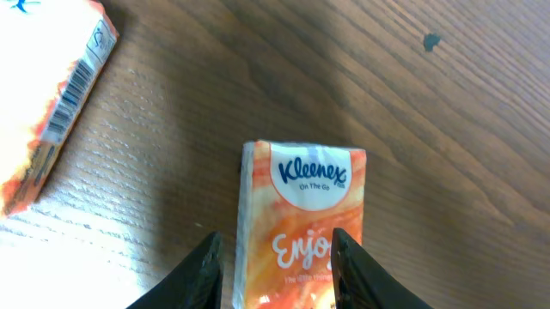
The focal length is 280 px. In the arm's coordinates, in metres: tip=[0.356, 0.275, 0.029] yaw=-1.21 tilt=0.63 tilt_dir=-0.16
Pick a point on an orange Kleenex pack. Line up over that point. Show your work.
Orange Kleenex pack: pixel (300, 206)
Where the gripper would land: (265, 251)
Error right in the image ≈ 0.014 m
Error up in the image ≈ 0.016 m
Image right, in the arm's axes = (cos(yaw), sin(yaw)) = (cos(-1.21), sin(-1.21)) = (0.353, -0.936)
Image up, in the arm's axes = (-sin(yaw), cos(yaw)) = (0.936, 0.353)
Move = error right × image right + error up × image up = 0.014 × (0.353, -0.936) + 0.016 × (0.936, 0.353) = (0.020, -0.007) m
Target = tip + move = (0.356, 0.275) + (0.020, -0.007) = (0.376, 0.268) m
Length of the move = √(0.020² + (-0.007)²) = 0.021 m
Lined up already (within 0.02 m)? 0.021 ≥ 0.02, so no
